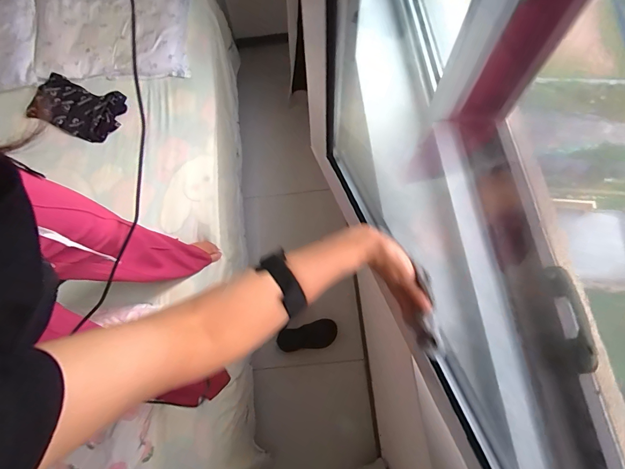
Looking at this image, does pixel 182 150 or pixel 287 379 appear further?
pixel 287 379

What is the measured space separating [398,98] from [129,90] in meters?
1.03

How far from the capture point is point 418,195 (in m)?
1.30

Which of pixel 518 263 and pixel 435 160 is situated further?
pixel 435 160

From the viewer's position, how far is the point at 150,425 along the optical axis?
0.98 meters

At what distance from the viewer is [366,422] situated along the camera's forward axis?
4.387 ft

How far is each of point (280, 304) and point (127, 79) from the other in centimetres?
143.4

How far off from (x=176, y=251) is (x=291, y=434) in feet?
2.77

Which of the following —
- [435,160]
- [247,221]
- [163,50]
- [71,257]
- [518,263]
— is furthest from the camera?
[247,221]

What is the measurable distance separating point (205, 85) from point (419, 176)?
918 millimetres

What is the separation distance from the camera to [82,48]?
146.8 centimetres

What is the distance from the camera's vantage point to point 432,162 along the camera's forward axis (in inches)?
49.71

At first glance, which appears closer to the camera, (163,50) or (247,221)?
(163,50)

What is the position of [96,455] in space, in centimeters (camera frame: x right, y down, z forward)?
(-55.3, 56.4, 91.0)

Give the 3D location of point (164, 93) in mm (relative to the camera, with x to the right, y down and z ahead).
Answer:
(-572, -546, 1380)

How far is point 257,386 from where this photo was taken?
1457 mm

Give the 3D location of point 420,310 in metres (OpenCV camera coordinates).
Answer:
(0.128, 0.090, 0.424)

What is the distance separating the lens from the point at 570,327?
547 mm

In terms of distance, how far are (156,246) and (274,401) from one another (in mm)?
818

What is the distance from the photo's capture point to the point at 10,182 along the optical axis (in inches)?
7.92

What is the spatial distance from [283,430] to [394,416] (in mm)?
434

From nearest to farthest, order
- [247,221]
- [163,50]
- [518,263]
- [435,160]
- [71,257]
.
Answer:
[518,263] < [71,257] < [435,160] < [163,50] < [247,221]

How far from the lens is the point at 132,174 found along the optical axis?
1.30 meters
